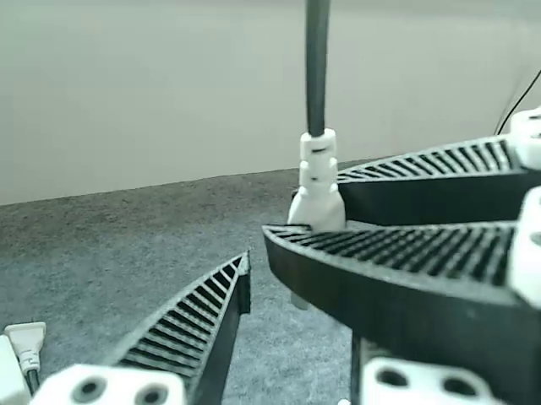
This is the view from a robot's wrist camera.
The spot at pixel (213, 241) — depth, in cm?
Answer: roughly 37.8 cm
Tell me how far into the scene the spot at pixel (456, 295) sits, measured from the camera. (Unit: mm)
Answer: roughly 62 mm
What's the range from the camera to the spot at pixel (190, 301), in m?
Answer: roughly 0.106 m
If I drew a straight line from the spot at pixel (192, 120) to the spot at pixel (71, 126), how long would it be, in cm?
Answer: roughly 12.8 cm
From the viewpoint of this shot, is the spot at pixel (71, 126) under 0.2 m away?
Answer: no
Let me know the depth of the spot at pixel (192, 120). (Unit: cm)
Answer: roughly 45.1 cm
